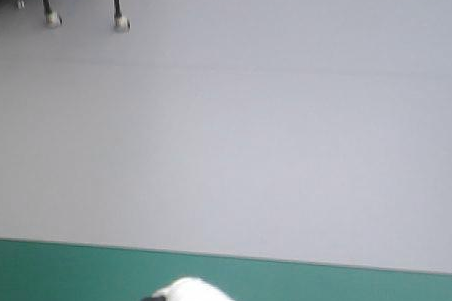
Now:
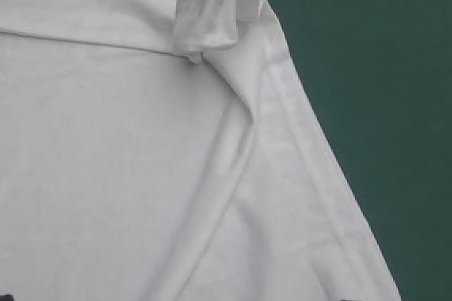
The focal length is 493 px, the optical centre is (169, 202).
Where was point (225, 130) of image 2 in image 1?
out of view
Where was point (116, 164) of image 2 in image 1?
out of view
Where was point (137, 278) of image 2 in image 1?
out of view
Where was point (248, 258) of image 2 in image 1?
out of view
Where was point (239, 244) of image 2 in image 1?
out of view
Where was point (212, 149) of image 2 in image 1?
out of view
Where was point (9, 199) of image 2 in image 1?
out of view
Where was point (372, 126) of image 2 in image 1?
out of view
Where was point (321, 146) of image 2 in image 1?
out of view
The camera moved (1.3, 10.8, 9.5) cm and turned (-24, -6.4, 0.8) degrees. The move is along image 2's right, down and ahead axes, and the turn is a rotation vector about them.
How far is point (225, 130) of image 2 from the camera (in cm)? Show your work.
Same point in image 1: out of view, so can't triangulate
Depth ≈ 42.0 cm
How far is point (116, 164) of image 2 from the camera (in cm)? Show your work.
Same point in image 1: out of view, so can't triangulate
Depth ≈ 42.2 cm
